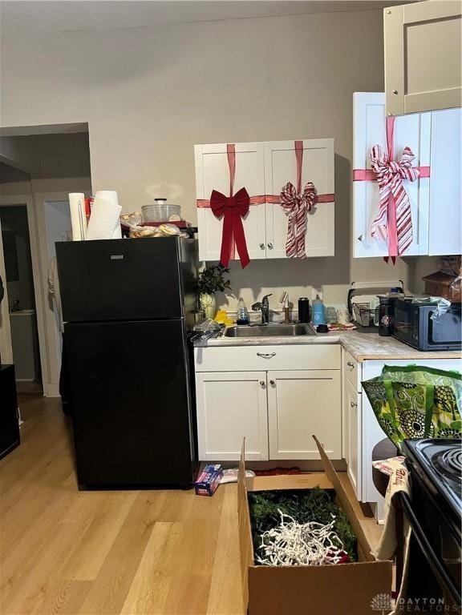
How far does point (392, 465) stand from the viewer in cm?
104

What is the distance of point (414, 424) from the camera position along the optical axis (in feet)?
3.71

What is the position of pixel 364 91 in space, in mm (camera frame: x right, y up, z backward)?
(893, 1446, -3031)

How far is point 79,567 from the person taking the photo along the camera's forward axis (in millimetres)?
2070

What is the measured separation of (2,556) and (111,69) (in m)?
3.02

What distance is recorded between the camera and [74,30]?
310 centimetres

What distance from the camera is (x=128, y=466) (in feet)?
8.82

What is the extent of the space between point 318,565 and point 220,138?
2726 mm

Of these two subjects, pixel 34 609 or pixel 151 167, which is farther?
pixel 151 167

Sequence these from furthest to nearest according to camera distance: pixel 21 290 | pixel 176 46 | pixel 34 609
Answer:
pixel 21 290 → pixel 176 46 → pixel 34 609

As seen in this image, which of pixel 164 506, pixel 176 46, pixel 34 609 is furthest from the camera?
pixel 176 46

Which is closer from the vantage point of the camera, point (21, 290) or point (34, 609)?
point (34, 609)

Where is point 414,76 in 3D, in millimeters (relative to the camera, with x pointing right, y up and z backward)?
(478, 604, -1183)

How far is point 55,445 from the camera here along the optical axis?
3.45 metres

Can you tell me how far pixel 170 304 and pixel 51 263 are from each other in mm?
2324

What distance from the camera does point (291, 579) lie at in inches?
45.8

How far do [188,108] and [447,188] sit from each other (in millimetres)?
1770

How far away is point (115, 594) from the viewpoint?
1.89 meters

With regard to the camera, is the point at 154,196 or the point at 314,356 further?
the point at 154,196

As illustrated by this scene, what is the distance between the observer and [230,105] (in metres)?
3.11

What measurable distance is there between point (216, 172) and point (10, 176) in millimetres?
2697

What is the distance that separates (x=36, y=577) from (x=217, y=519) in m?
0.88

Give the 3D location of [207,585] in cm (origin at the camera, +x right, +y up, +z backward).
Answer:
(-10, -118, -192)
